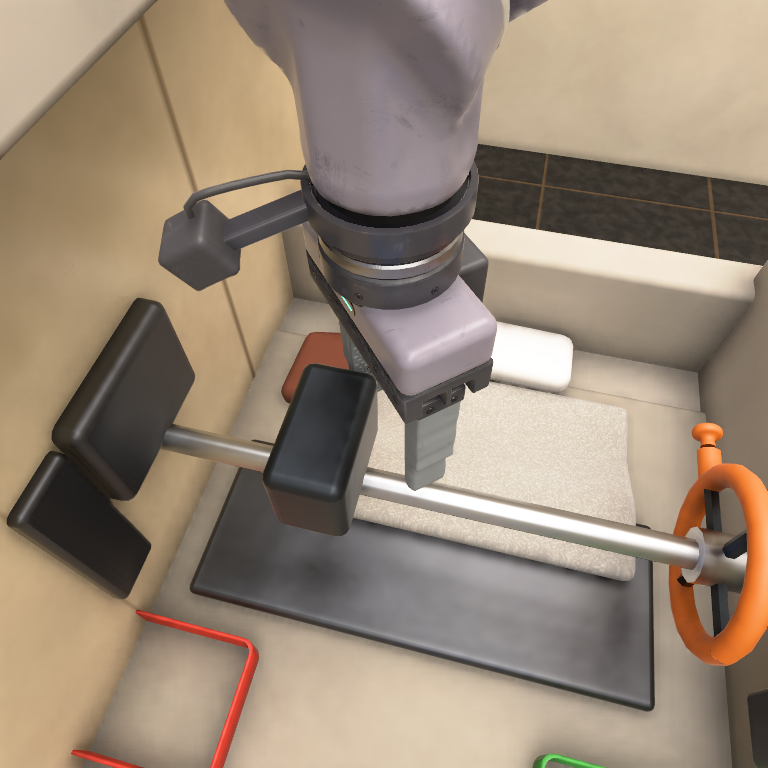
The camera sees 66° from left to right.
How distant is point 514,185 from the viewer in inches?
85.68

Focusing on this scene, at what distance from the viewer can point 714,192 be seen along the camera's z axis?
84.92 inches

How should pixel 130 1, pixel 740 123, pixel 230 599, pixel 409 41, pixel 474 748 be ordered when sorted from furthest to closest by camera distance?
pixel 740 123 > pixel 230 599 > pixel 474 748 > pixel 130 1 > pixel 409 41

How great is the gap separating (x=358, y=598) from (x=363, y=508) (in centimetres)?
7.3

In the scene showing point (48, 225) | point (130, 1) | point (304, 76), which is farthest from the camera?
point (48, 225)

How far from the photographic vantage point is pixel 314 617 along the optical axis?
0.48m

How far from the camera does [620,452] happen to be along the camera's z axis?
0.57 m

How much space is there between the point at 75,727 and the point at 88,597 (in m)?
0.10

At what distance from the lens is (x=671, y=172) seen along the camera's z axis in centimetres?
222.2

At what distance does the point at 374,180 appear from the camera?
0.638ft

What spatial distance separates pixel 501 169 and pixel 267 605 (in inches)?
82.04

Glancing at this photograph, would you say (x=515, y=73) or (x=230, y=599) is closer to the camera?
(x=230, y=599)

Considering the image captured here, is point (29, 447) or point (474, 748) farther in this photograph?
point (474, 748)

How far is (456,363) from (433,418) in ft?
0.17

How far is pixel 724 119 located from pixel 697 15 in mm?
381

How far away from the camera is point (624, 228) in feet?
6.72

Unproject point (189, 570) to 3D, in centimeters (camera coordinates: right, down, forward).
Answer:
(-16.9, 16.2, 50.9)

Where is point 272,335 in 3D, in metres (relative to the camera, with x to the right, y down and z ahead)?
(-0.124, -0.054, 0.653)

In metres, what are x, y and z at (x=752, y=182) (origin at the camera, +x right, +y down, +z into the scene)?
(1.372, -0.750, 2.184)

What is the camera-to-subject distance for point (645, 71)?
1.96 meters

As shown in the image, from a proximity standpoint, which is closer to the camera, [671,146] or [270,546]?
[270,546]

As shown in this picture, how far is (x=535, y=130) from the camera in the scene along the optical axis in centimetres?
221.9

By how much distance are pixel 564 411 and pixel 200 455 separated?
0.36 m
